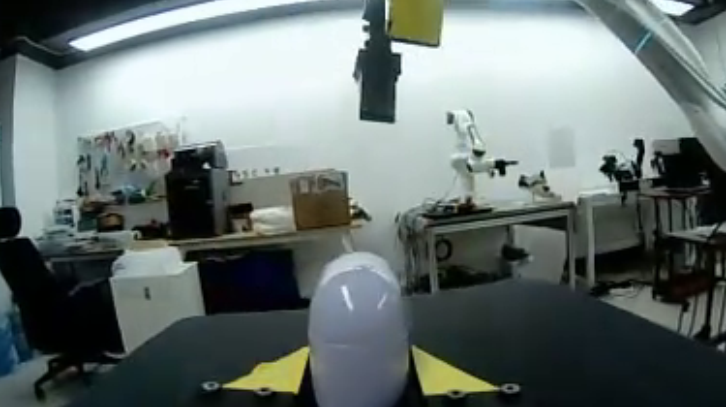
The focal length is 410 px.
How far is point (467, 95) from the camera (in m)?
3.094
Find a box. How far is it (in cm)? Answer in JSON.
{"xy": [320, 192], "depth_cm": 248.5}
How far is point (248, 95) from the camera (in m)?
3.094
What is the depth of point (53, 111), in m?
3.051
